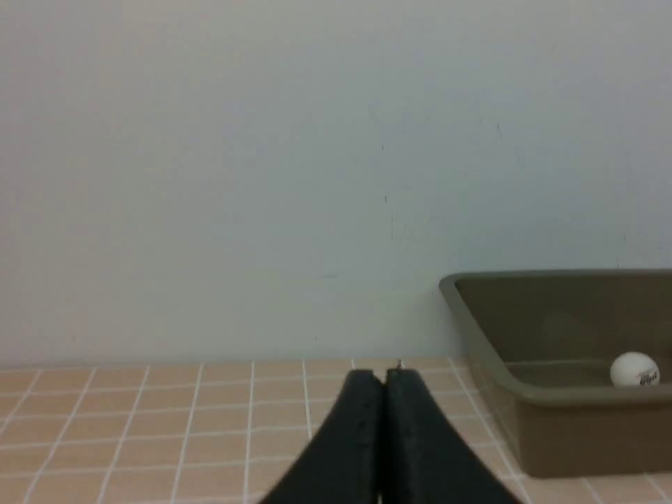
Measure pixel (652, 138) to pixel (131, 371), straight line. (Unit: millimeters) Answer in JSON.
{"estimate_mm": 529}
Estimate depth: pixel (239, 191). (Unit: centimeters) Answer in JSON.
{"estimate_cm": 57.1}
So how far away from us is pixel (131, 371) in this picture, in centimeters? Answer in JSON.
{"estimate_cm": 60.3}
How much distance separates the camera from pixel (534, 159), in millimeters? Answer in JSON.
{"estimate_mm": 573}
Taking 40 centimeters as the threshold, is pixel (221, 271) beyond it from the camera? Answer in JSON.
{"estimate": true}
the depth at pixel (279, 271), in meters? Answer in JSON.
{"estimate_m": 0.599}
